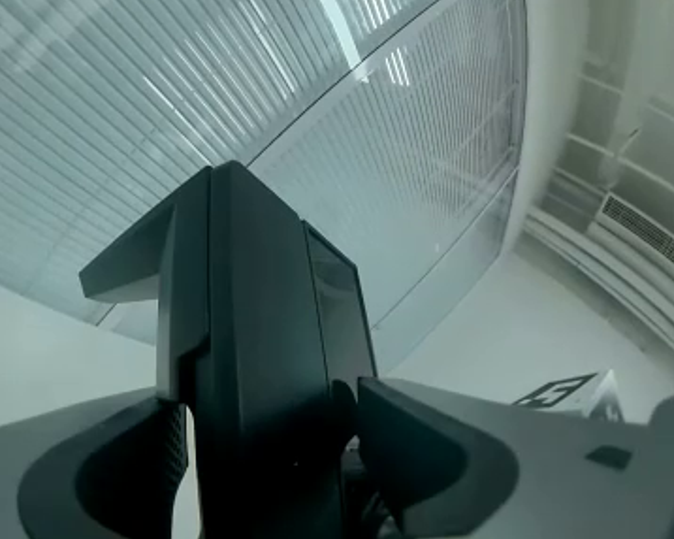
pixel (117, 100) distance from viewpoint:
29.9 cm
camera range to pixel (153, 55):
29.5 cm
Distance (pixel (38, 409), pixel (153, 55)):
56.0 cm
depth to pixel (400, 262):
122.0 cm
closer to viewer pixel (55, 49) vs pixel (38, 409):
pixel (55, 49)
estimated depth of pixel (529, 210):
232.0 cm
